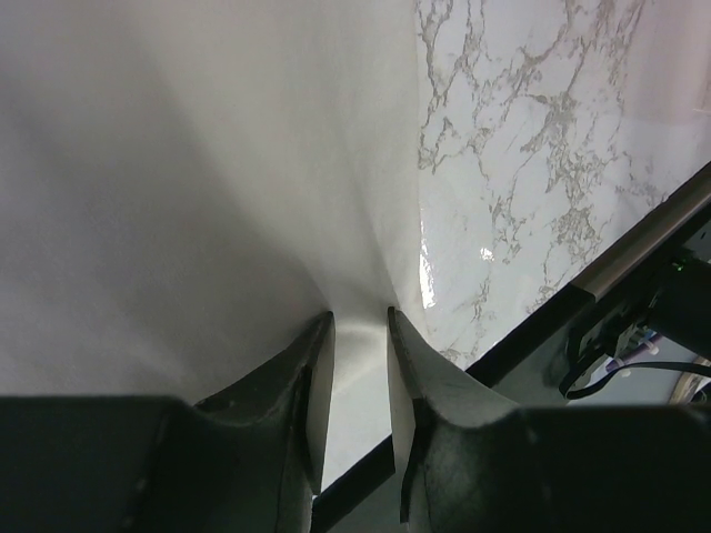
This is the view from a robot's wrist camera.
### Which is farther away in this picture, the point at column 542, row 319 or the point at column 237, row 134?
The point at column 542, row 319 is more distant.

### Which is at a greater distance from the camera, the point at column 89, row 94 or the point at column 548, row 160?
The point at column 548, row 160.

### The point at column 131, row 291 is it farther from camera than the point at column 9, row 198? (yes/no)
yes

